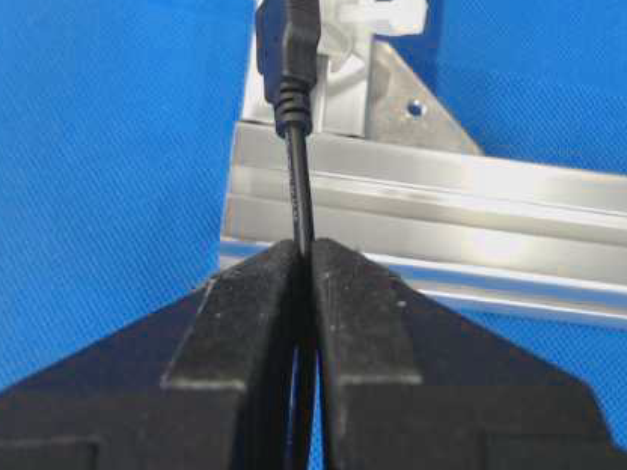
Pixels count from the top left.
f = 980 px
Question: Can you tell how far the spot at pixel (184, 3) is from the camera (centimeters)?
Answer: Looks like 27.1 cm.

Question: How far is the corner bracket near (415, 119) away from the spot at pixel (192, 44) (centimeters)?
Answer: The distance is about 6.9 cm.

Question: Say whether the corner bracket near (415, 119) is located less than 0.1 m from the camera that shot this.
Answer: No

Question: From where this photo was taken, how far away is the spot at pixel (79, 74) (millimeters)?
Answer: Roughly 259 mm from the viewpoint.

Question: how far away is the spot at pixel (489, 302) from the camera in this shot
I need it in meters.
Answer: Roughly 0.234 m.

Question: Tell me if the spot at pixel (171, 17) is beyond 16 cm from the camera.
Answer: Yes

